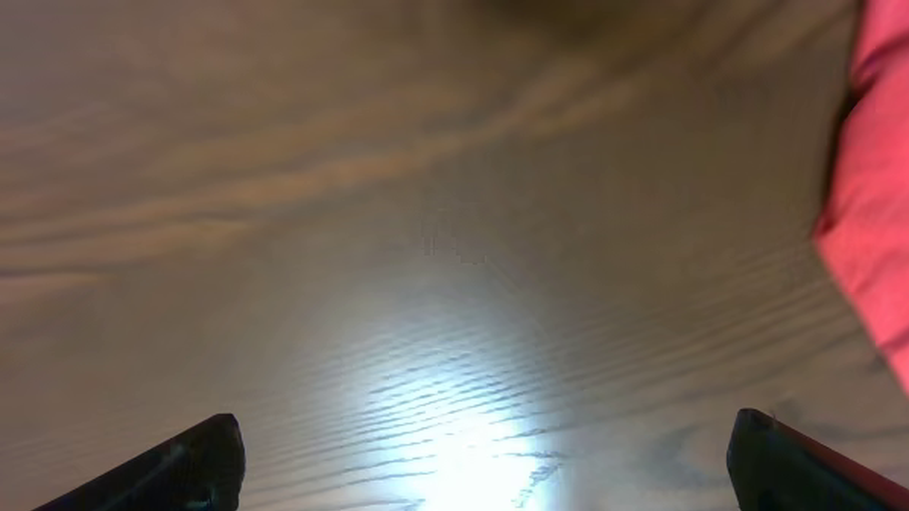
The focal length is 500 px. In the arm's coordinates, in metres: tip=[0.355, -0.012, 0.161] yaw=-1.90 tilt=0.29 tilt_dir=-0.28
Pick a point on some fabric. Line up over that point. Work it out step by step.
Fabric: pixel (893, 236)
Going straight down, the gripper lands at: (487, 291)
Offset right in the image ≈ 0.212 m
Offset up in the image ≈ 0.033 m
Image right, in the arm's axes = (cos(yaw), sin(yaw)) = (cos(-1.90), sin(-1.90)) = (-0.323, -0.946)
Image up, in the arm's axes = (-sin(yaw), cos(yaw)) = (0.946, -0.323)
Move = offset right * image right + offset up * image up = 0.212 * (-0.323, -0.946) + 0.033 * (0.946, -0.323) = (-0.037, -0.211) m
New position = tip + move = (0.355, -0.012) + (-0.037, -0.211) = (0.318, -0.223) m
Length of the move = sqrt((-0.037)^2 + (-0.211)^2) = 0.214 m
Lined up before the move (within 0.02 m)? 0.214 >= 0.02, so no
